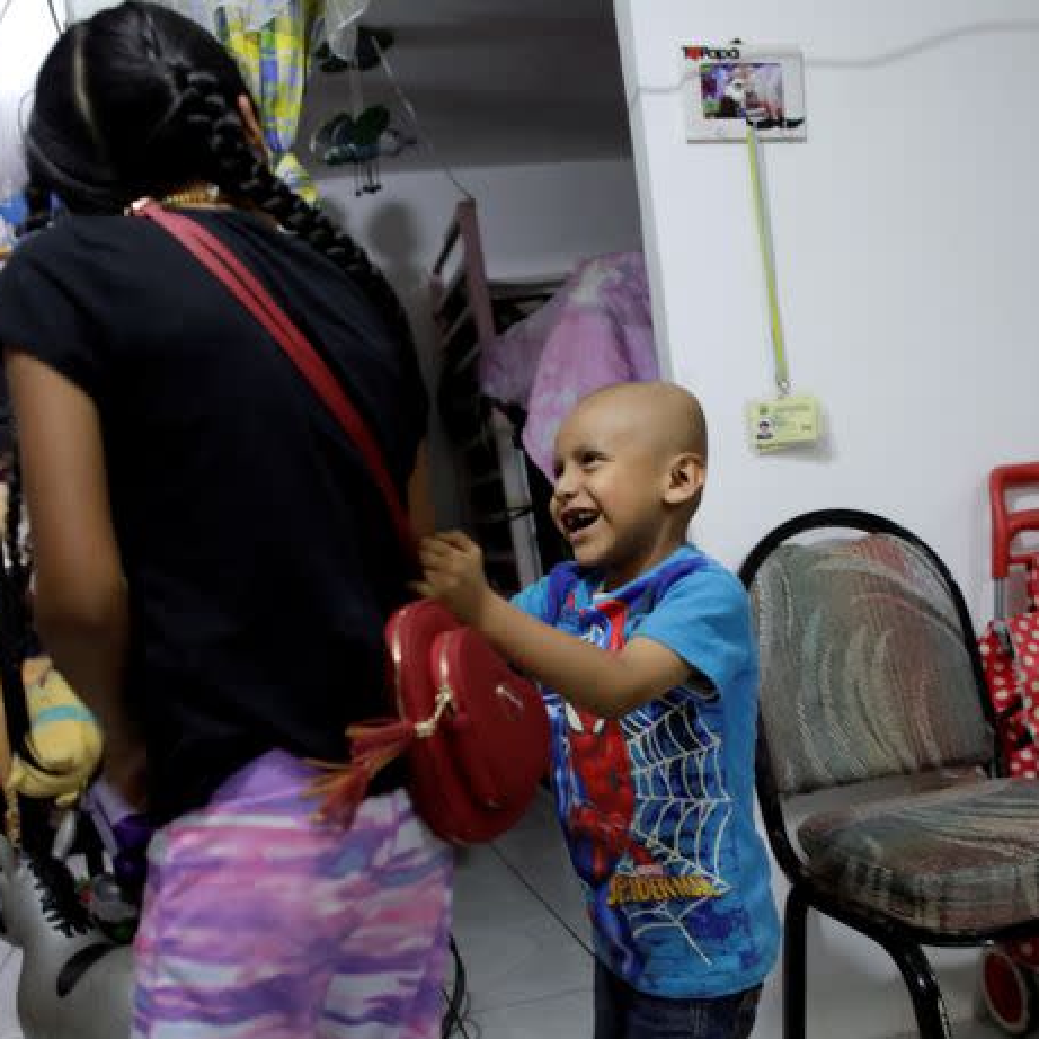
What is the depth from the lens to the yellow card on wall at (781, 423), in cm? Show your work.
Edges: (746, 422), (824, 423)
Actual span parallel to the image plane ≈ 12.7 cm
Span in pixels = √((824 - 746)² + (423 - 422)²) = 78 px
Focal length ≈ 1080 px
Distance from the camera = focal length × actual span / span in pixels = 1080 × 12.7 / 78 = 175.8 cm
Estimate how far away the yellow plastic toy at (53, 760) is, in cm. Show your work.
Edges: (50, 661), (24, 841)
Actual span parallel to the image plane ≈ 20.9 cm
Span in pixels = √((50 - 24)² + (841 - 661)²) = 182 px
Distance from the camera = focal length × actual span / span in pixels = 1080 × 20.9 / 182 = 124.0 cm
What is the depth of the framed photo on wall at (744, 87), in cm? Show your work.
Edges: (684, 92), (805, 92)
Actual span parallel to the image plane ≈ 19.8 cm
Span in pixels = 805 - 684 = 121 px
Distance from the camera = focal length × actual span / span in pixels = 1080 × 19.8 / 121 = 176.7 cm
